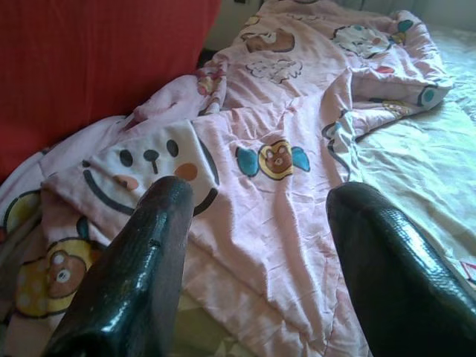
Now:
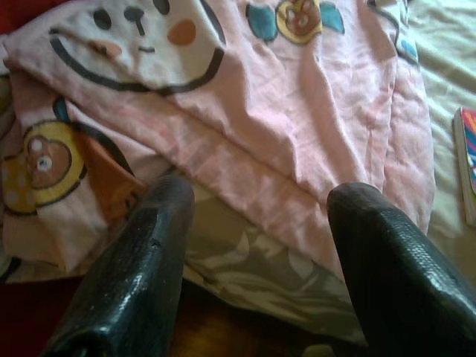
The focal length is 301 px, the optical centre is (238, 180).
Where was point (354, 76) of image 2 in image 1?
[316, 208]
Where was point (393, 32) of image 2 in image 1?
[345, 175]
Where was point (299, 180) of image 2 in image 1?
[269, 299]
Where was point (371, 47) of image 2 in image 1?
[330, 184]
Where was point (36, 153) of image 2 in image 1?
[57, 266]
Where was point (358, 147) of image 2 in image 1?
[316, 272]
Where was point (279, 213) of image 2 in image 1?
[252, 326]
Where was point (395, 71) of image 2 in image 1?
hidden
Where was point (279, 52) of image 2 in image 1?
[259, 185]
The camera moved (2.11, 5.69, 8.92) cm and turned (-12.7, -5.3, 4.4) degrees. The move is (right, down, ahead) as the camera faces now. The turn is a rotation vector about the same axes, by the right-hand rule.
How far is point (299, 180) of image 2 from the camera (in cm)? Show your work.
Same point in image 1: (269, 299)
Lens distortion: small
Without the rotation = (269, 299) rotated by (12.7, 5.3, -4.4) degrees = (301, 225)
Parallax in y = 225 − 180 = 45 px
Pixels from centre = 225 − 180 = 45 px
Depth = (focal length × move down − pixels from centre × move ahead) / parallax = (301 × 5.69 − 45 × 8.92) / 45 = (1712.69 − 401.4) / 45 = 1311.29 / 45 = 29.1 cm
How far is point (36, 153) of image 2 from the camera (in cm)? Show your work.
Same point in image 1: (57, 266)
Lens distortion: small
Without the rotation = (57, 266) rotated by (12.7, 5.3, -4.4) degrees = (103, 206)
Parallax in x = 103 − 36 = 67 px
Pixels from centre = 103 − 238 = -135 px
Depth = (focal length × move right − pixels from centre × move ahead) / parallax = (301 × 2.11 − (-135) × 8.92) / 67 = (635.11 − (-1204.2)) / 67 = 1839.31 / 67 = 27.5 cm
